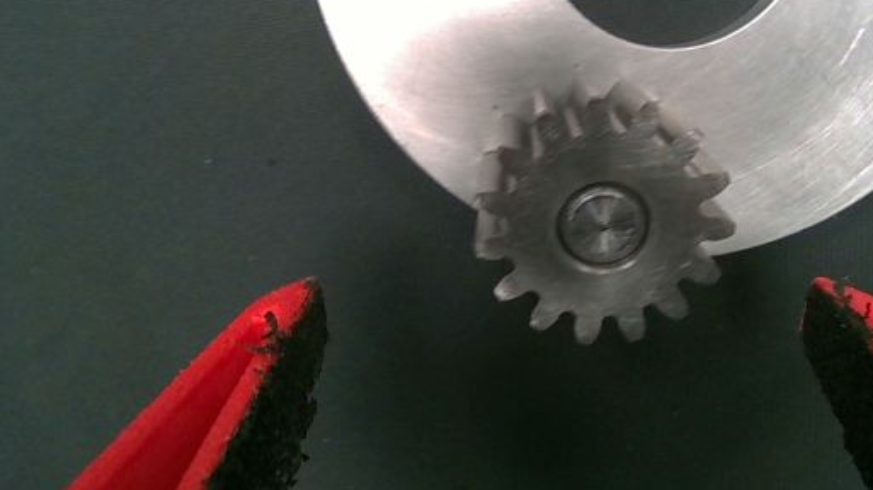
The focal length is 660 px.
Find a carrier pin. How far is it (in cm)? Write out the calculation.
Position in the image: (604, 222)
Opposite edges: (557, 226), (647, 226)
Span in pixels = 647 - 557 = 90 px
True span ≈ 1.4 cm
Depth = focal length · true span / span in pixels = 660 · 1.4 / 90 = 10.3 cm
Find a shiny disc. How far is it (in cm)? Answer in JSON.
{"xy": [455, 38], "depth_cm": 12.6}
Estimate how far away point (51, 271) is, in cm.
14.3
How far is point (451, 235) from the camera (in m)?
0.14
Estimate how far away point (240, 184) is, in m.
0.14
